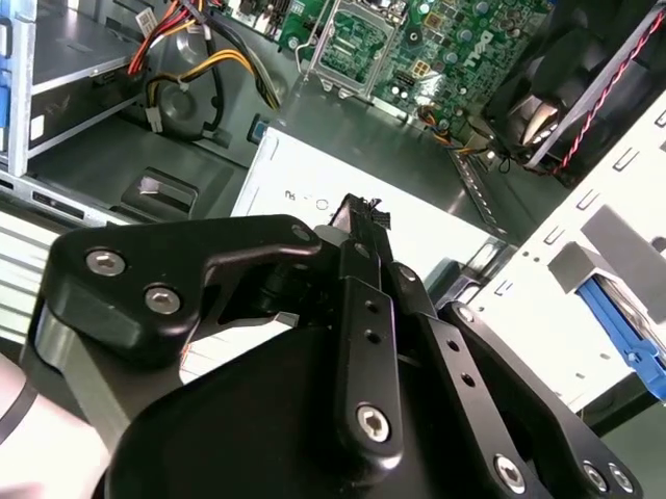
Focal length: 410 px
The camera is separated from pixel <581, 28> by 0.205 m.
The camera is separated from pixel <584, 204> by 0.188 m.
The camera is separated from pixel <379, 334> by 0.086 m.
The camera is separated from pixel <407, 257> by 0.229 m.
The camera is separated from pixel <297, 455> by 0.062 m.
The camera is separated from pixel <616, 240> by 0.331 m.
